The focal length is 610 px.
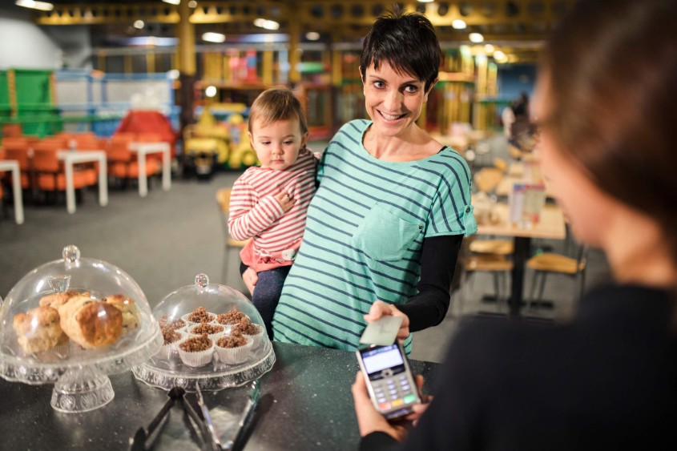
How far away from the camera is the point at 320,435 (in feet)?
3.97

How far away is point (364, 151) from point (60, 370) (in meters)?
0.94

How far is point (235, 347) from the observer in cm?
148

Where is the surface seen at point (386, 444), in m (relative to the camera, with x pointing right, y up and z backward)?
(0.07, -0.33, -0.92)

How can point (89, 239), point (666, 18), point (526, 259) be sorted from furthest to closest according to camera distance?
1. point (89, 239)
2. point (526, 259)
3. point (666, 18)

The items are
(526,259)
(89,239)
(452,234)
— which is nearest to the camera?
(452,234)

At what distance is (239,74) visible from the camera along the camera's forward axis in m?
19.6

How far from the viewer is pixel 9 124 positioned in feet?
37.4

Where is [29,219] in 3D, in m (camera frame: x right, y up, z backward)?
(-4.08, 0.07, -8.11)

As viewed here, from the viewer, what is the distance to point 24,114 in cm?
1260

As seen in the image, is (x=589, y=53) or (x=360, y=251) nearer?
(x=589, y=53)

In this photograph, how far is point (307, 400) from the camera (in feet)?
4.42

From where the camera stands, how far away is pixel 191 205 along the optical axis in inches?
379

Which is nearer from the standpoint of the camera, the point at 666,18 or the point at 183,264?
the point at 666,18

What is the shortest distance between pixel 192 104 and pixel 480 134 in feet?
26.7

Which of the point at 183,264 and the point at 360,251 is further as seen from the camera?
the point at 183,264

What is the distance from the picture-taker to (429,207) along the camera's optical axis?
1.57m

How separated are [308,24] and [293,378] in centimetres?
2072

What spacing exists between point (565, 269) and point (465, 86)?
22.5 m

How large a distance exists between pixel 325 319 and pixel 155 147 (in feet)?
32.5

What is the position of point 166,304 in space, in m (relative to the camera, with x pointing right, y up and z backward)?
(-0.45, -0.20, -1.60)

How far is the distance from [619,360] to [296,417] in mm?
850

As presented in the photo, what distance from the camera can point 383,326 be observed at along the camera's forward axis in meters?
1.14
